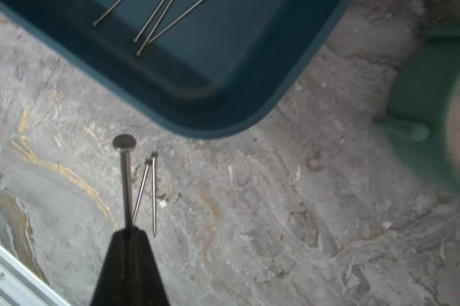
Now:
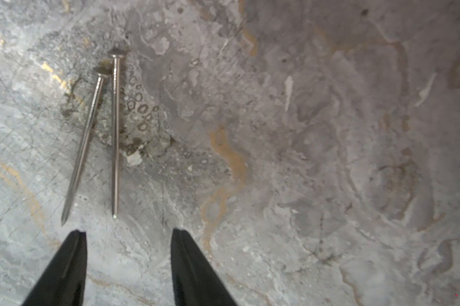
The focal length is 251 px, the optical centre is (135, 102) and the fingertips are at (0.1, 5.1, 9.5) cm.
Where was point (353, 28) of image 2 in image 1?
[252, 145]
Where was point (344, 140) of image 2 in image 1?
[265, 197]
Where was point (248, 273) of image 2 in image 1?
[233, 281]
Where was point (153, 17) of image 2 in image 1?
[167, 142]
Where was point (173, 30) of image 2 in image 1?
[176, 147]
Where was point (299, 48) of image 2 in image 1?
[230, 154]
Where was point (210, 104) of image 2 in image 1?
[195, 177]
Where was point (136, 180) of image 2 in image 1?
[164, 215]
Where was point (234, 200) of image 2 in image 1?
[216, 229]
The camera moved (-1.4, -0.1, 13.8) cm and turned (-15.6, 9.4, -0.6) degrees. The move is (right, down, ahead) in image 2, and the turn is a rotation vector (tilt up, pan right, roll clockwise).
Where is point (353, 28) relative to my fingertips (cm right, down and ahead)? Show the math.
In image 1: (252, 145)
Lens distortion: small
Corrected for the turn = (252, 145) rotated by (15.6, -9.4, 0.6) degrees = (204, 76)
Parallax in x = 204 - 353 = -149 px
Pixels from centre = 204 - 135 = 69 px
Depth = (focal length × move right - pixels from centre × move ahead) / parallax = (251 × (-1.4) - 69 × 13.8) / (-149) = (-351.4 - 952.2) / (-149) = -1303.6 / (-149) = 8.7 cm
Right of the camera ≈ 7.6 cm
Down from the camera ≈ -2.4 cm
From the fingertips = (right, down, depth) - fingertips = (7.6, -2.4, 8.7) - (0.1, 5.1, 9.5) = (7.5, -7.5, -0.8) cm
If I closed now, would that point be between the fingertips? no
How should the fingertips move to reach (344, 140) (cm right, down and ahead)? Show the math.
In image 1: (265, 197)
Lens distortion: small
Corrected for the turn = (265, 197) rotated by (15.6, -9.4, 0.6) degrees = (210, 122)
Parallax in x = 210 - 344 = -134 px
Pixels from centre = 210 - 135 = 75 px
Depth = (focal length × move right - pixels from centre × move ahead) / parallax = (251 × (-1.4) - 75 × 13.8) / (-134) = (-351.4 - 1035) / (-134) = -1386.4 / (-134) = 10.3 cm
Right of the camera = (x - centre x) × depth / focal length = (344 - 135) × 10.3 / 251 = 8.6 cm
Down from the camera = (y - centre y) × depth / focal length = (140 - 102) × 10.3 / 251 = 1.6 cm
From the fingertips = (right, down, depth) - fingertips = (8.6, 1.6, 10.3) - (0.1, 5.1, 9.5) = (8.5, -3.5, 0.8) cm
If I closed now, would that point be between the fingertips? no
